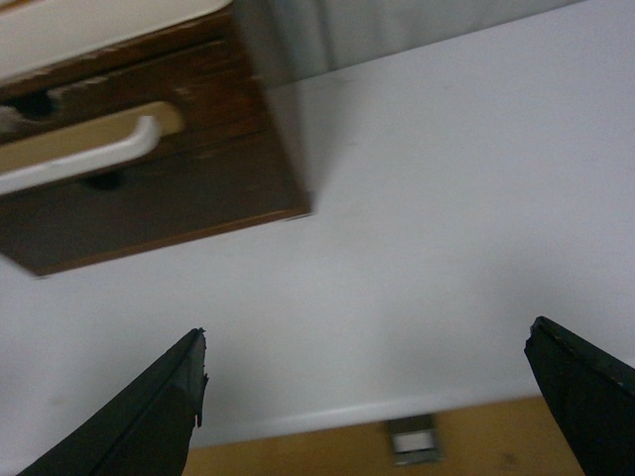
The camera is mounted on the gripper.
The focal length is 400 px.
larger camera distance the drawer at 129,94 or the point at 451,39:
The point at 451,39.
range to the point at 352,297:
0.34 m.
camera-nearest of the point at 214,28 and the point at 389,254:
The point at 214,28.
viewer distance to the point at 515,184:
0.37 m.
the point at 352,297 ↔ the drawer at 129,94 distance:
0.23 m.
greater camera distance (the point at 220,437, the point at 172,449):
The point at 220,437.
